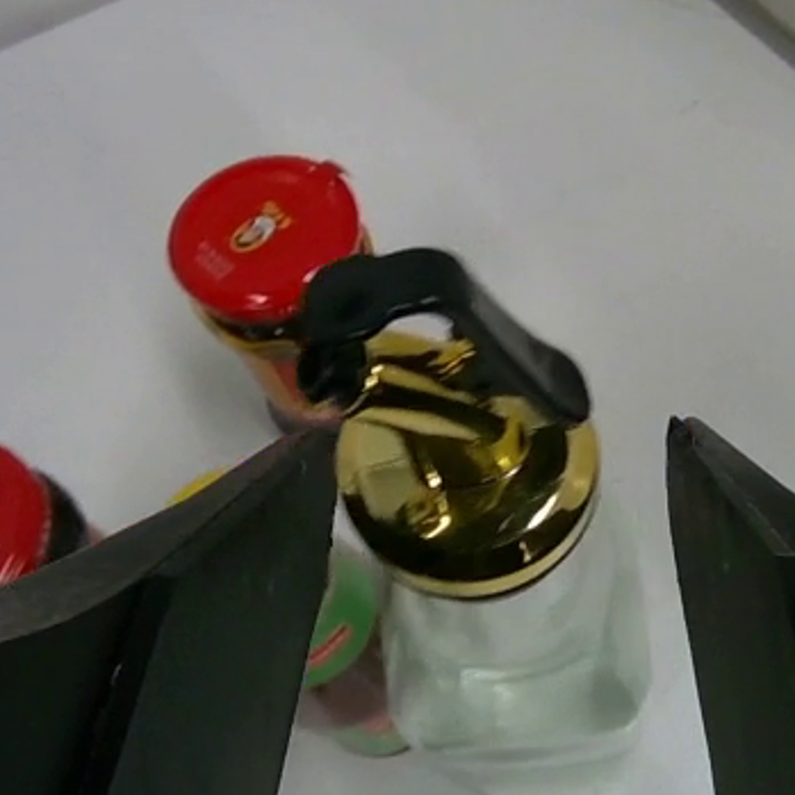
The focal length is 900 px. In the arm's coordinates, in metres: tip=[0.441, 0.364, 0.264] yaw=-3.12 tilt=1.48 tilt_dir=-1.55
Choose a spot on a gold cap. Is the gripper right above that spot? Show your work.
Gold cap: at (465, 463)
Where the gripper would land: (536, 727)
Offset right in the picture ≈ -0.001 m
Offset up in the picture ≈ -0.023 m, after correcting for the viewing angle (in raw pixels, the point is above the landing spot)
Picture right, in the arm's axes = (cos(yaw), sin(yaw)) = (cos(-3.12), sin(-3.12)) = (-1.000, -0.022)
Picture up, in the arm's axes = (-sin(yaw), cos(yaw)) = (0.022, -1.000)
Move = offset right × picture right + offset up × picture up = -0.001 × (-1.000, -0.022) + (-0.023) × (0.022, -1.000) = (0.000, 0.023) m
New position = tip + move = (0.441, 0.364) + (0.000, 0.023) = (0.441, 0.387) m
Distance to move = √(0.000² + 0.023²) = 0.023 m
Lined up (within 0.02 m)? 0.023 ≥ 0.02, so no
